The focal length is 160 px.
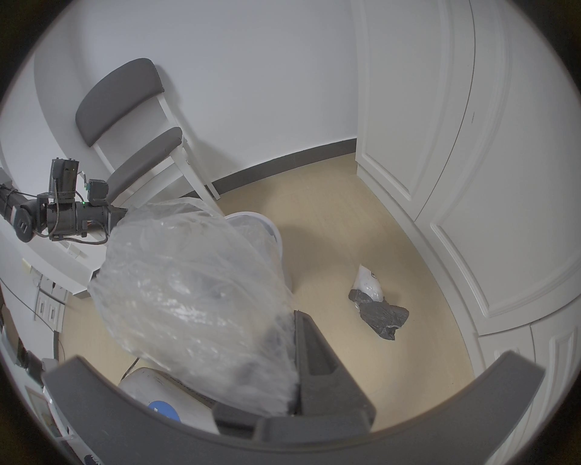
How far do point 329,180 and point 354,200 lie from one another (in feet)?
0.600

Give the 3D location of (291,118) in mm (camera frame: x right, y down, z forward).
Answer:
(5, -541, 635)

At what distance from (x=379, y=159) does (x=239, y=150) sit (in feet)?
2.058

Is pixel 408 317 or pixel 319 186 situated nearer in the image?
pixel 408 317

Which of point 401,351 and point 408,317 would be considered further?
point 408,317

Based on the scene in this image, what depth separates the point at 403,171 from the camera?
0.398 meters

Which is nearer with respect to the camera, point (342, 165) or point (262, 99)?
point (262, 99)

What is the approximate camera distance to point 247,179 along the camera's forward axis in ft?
2.724

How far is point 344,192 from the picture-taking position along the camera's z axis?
67.0 cm

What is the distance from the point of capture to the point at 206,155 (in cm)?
66.1

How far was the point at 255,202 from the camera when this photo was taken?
742 mm

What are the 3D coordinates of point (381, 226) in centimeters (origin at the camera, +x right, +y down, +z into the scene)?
(34.7, -2.5, 53.9)

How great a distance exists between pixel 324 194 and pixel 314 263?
0.339 m

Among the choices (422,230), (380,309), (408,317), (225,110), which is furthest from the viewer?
(225,110)

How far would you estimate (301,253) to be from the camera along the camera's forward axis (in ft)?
1.776

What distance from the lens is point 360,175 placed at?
68.9 centimetres

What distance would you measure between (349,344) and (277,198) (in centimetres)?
63.7

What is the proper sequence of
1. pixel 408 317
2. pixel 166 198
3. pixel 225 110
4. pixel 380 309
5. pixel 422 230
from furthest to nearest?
pixel 166 198, pixel 225 110, pixel 422 230, pixel 408 317, pixel 380 309

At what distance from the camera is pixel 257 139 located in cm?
67.8

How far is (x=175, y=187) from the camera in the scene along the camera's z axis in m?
0.720

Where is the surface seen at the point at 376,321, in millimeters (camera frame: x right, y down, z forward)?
(205, 207, 310)

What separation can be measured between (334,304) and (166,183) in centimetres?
56.8

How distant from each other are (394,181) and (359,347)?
0.528 m
